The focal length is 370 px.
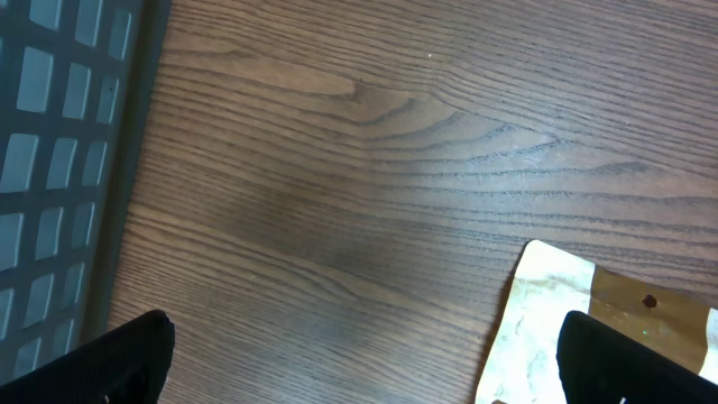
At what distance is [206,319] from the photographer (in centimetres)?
25.9

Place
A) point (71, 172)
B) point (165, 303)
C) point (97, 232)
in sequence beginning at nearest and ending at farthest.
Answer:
point (71, 172)
point (97, 232)
point (165, 303)

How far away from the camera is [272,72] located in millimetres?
243

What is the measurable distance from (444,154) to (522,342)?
0.132 m

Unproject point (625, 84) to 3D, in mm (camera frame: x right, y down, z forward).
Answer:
(162, -73, 221)

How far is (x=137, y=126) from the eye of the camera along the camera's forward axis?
0.809ft

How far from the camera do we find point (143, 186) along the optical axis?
257 millimetres

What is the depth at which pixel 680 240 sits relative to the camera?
22.3 cm

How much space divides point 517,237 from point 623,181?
0.238 feet

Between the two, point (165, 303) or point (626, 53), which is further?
point (165, 303)

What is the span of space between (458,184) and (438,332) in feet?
0.325

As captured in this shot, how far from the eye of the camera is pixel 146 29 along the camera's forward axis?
0.232 m

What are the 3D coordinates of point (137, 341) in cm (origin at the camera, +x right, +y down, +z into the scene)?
(-4.9, 3.0, 7.9)

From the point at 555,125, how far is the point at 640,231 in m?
0.085

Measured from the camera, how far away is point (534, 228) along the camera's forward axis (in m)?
0.232

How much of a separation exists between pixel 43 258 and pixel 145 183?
0.086m

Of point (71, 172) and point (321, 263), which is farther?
point (321, 263)

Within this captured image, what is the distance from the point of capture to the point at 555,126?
227mm

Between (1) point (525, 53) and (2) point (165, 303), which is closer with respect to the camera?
(1) point (525, 53)

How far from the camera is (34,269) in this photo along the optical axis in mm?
178

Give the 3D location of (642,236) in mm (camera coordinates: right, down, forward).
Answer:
(176, 21, 225)

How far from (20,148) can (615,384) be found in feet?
0.735

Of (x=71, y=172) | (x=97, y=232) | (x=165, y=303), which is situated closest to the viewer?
(x=71, y=172)
